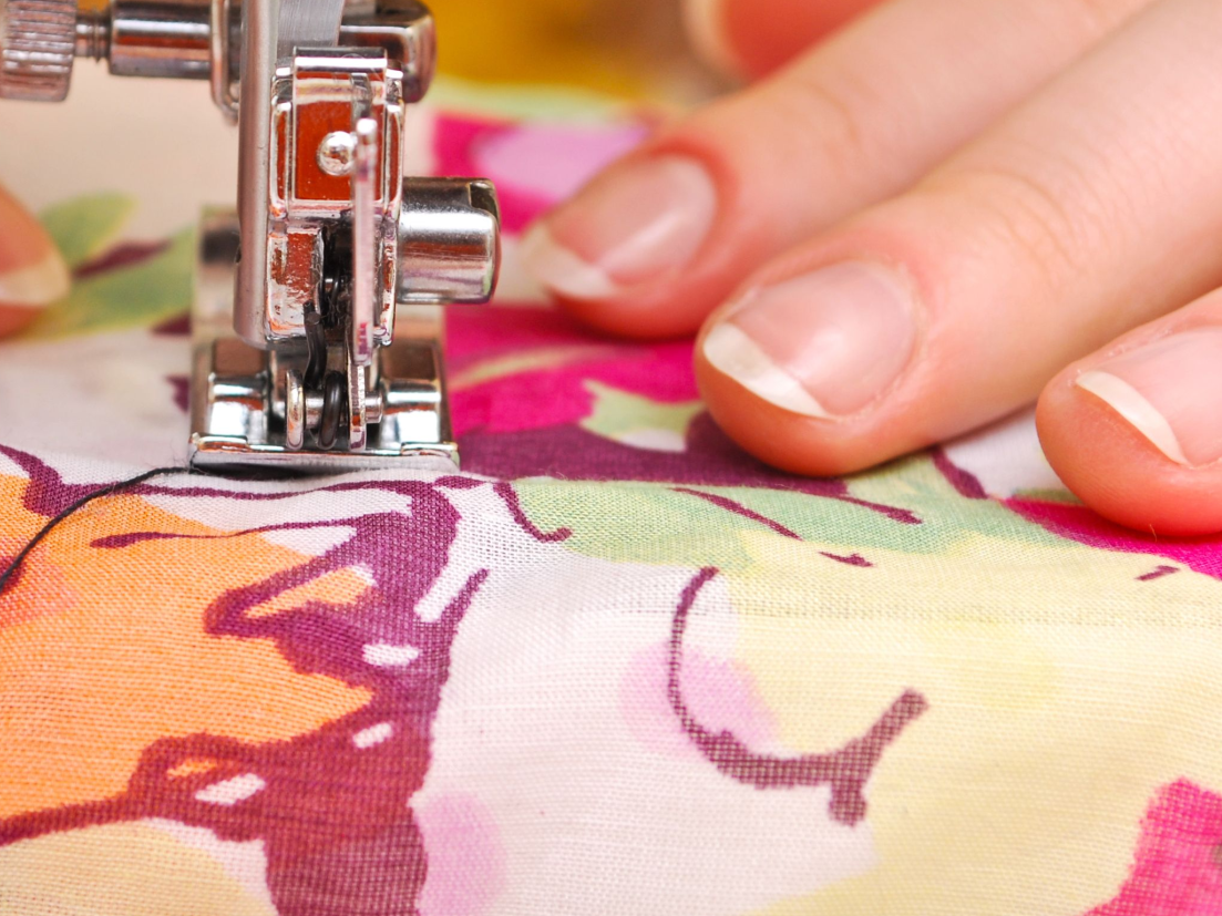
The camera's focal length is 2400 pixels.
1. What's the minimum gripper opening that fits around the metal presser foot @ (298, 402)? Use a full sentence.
To fit around the metal presser foot @ (298, 402), the fingers should spread 0.8 in.
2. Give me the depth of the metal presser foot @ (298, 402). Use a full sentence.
The depth at the metal presser foot @ (298, 402) is 7.1 in.
